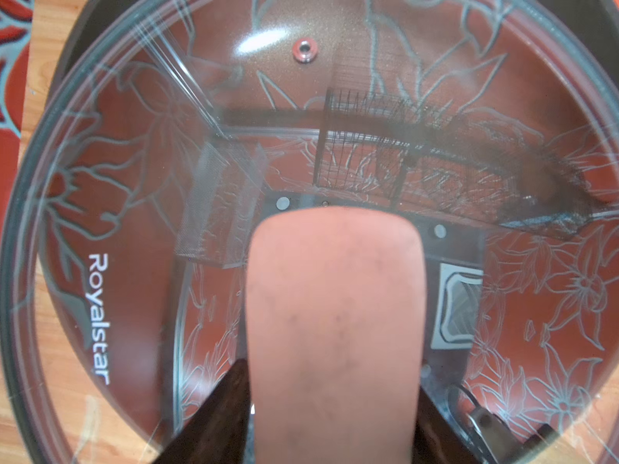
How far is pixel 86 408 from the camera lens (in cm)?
24.0

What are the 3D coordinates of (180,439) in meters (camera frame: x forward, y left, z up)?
(0.061, 0.029, -0.044)

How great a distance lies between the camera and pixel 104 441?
24.1 cm

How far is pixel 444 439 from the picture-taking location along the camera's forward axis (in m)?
0.062

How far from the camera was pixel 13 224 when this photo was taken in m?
0.108

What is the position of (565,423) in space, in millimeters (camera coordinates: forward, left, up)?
(104, -105, -73)

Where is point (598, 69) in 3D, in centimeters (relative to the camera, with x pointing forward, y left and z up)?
(9.4, -11.2, 5.9)

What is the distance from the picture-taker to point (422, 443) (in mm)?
69

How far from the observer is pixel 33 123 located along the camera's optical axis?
0.776 feet

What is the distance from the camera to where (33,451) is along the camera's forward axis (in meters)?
0.134

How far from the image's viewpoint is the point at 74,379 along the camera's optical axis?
0.240 metres

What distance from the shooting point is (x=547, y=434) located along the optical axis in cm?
10.7
